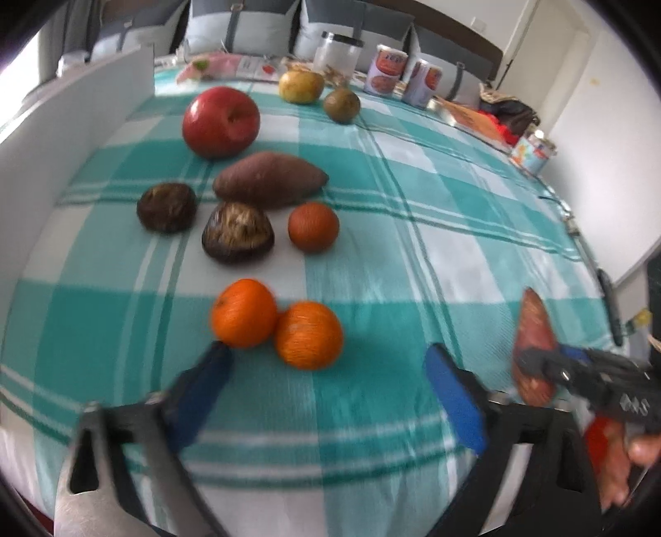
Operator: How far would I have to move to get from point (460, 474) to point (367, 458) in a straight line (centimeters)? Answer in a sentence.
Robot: Measured in 3D, the distance from point (460, 474) to point (367, 458) is 6.2 centimeters.
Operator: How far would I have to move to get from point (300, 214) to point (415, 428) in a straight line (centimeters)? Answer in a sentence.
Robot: Measured in 3D, the distance from point (300, 214) to point (415, 428) is 13.6 centimeters.
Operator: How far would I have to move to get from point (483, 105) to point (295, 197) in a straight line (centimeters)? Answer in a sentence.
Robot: Measured in 3D, the distance from point (483, 105) to point (295, 197) is 157.5 centimeters.
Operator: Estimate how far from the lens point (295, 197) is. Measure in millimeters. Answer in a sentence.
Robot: Relative to the camera, point (295, 197) sits at a depth of 171 millimeters.
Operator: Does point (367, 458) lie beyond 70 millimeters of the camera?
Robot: yes
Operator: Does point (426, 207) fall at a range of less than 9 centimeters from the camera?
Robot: no
